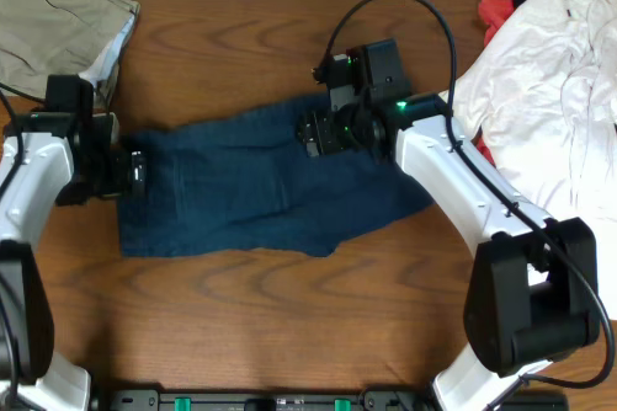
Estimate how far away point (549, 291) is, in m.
0.487
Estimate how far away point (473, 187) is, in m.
0.515
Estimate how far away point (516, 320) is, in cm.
45.7
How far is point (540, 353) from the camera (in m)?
0.468
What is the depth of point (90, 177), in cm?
73.5
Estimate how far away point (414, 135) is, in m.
0.583
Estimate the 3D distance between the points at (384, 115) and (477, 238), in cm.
18.1
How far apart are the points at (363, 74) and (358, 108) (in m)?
0.060
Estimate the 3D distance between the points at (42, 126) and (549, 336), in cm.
52.6
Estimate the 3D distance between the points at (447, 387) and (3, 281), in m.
0.508
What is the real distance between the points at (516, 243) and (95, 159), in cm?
49.8
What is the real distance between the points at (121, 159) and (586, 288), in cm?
56.8
